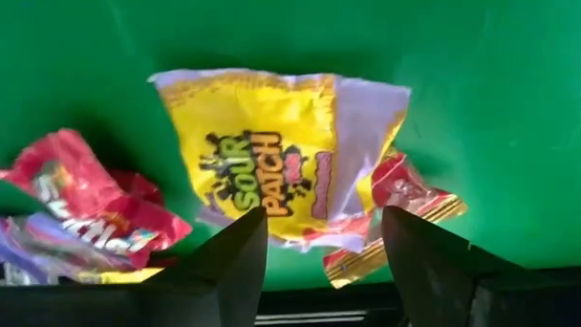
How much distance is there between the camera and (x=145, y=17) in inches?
3.48

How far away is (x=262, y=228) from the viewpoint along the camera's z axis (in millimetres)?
92

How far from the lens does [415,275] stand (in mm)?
82

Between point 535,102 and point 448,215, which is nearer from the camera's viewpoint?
point 535,102

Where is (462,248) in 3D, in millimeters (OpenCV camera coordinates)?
(41, 20, 72)

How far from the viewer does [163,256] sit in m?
0.194

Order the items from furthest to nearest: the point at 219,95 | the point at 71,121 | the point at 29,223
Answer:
the point at 29,223
the point at 71,121
the point at 219,95

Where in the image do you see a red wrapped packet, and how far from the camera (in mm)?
[409,200], 119 mm

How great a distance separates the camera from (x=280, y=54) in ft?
0.304

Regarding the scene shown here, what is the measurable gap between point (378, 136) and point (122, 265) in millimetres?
163

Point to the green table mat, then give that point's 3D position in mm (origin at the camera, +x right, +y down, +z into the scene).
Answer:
(486, 107), at (64, -18, 100)

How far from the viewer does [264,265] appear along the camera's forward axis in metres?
0.096

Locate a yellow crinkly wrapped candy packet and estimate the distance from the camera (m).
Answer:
(262, 150), 0.101 m

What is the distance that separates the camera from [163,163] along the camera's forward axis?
0.133 m

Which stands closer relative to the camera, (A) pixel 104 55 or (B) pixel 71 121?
(A) pixel 104 55

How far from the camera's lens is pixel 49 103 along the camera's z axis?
4.51 inches

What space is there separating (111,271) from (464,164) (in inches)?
7.92

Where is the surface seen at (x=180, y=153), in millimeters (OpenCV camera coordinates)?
(-45, -4, 128)

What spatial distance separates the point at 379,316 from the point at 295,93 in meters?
0.169
